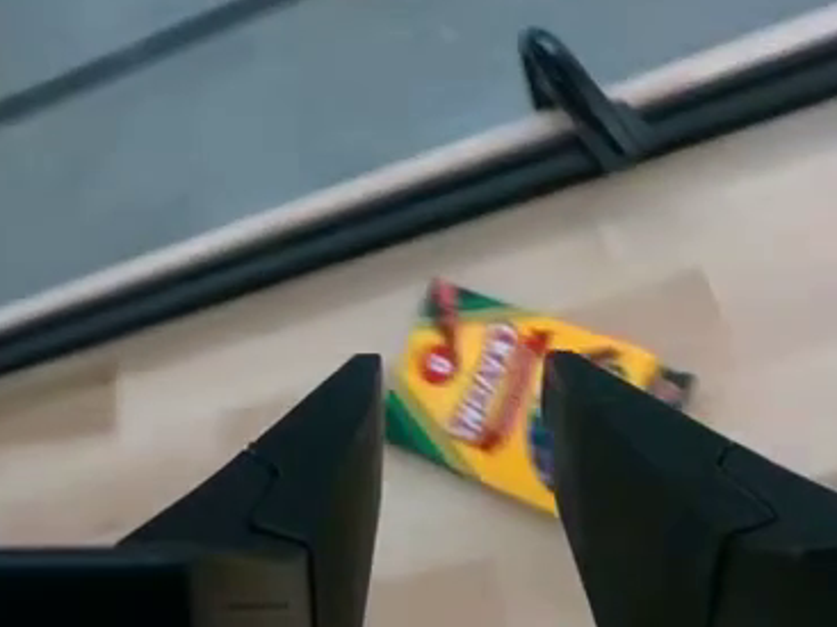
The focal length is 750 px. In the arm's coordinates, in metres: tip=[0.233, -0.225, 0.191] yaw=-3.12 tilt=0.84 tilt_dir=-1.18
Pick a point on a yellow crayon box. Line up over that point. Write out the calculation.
Yellow crayon box: pixel (466, 420)
Spot straight below the gripper: (631, 516)
Error right in the image ~ -0.058 m
Error up in the image ~ 0.038 m
Image right, in the arm's axes = (cos(yaw), sin(yaw)) = (cos(-3.12), sin(-3.12)) = (-1.000, -0.022)
Image up, in the arm's axes = (-sin(yaw), cos(yaw)) = (0.022, -1.000)
Move = error right * image right + error up * image up = -0.058 * (-1.000, -0.022) + 0.038 * (0.022, -1.000) = (0.059, -0.037) m
New position = tip + move = (0.233, -0.225) + (0.059, -0.037) = (0.292, -0.262) m
Distance to move = sqrt(0.059**2 + (-0.037)**2) = 0.070 m
Lined up before moving (within 0.02 m)? 0.070 >= 0.02, so no
